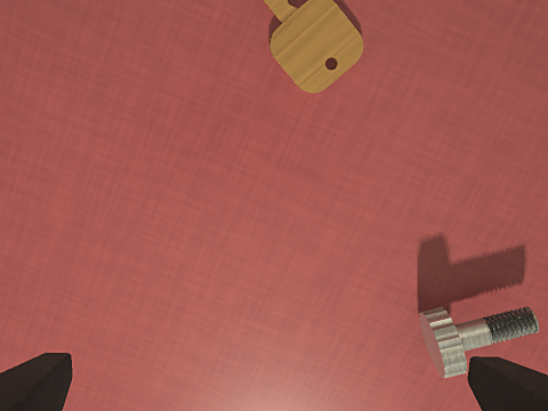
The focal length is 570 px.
alignment offset from the gripper axis to the key at (313, 42) = right by 19 mm; up by 69 mm
range to the bolt at (470, 335) from gripper tips = 109 mm
pixel (313, 195) left or right of hand = right
pixel (313, 195) up/down from approach axis (gripper frame) = up by 17 mm
pixel (362, 6) from gripper fingertips = 122 mm
remaining stroke from the jaw tips to the key at (313, 42) = 83 mm
